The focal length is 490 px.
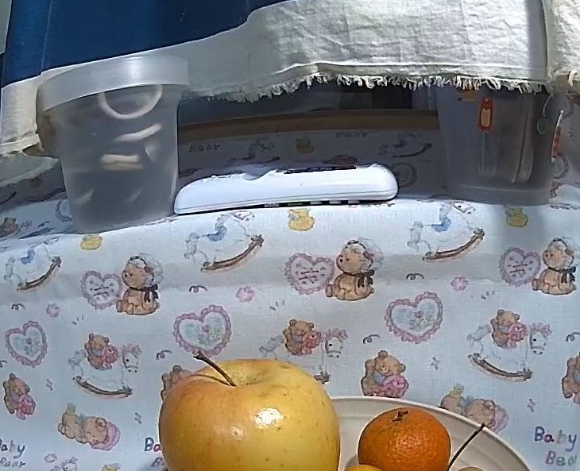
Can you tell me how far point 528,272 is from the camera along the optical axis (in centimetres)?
28.3

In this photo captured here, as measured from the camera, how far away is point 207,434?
0.19 metres

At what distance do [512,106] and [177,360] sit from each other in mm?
260

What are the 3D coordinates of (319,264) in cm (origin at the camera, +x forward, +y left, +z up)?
(28.7, -1.7, -1.7)

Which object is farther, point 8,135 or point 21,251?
point 21,251

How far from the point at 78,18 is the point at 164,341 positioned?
0.26 m

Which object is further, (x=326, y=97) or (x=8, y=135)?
(x=326, y=97)

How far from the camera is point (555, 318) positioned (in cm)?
26.9

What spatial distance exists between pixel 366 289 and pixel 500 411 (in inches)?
4.63

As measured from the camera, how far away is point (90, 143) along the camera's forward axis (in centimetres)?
29.0

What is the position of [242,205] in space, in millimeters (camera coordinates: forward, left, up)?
(304, 29, 19)

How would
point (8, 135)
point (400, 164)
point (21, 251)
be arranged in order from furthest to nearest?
point (400, 164) > point (21, 251) > point (8, 135)

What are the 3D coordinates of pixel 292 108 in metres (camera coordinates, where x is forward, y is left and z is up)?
(0.458, 0.000, 0.123)

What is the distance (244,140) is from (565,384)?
1.081ft

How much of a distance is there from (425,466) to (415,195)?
184mm

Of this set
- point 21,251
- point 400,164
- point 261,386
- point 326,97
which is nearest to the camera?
point 261,386

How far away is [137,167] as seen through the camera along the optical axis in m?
0.30

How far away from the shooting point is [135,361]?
29.8 centimetres

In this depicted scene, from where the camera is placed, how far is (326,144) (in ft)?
1.41

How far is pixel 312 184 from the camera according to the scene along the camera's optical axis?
0.29 m

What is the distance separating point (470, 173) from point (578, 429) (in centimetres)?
18.0

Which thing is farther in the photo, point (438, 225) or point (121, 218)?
point (121, 218)

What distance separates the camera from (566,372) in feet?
0.85
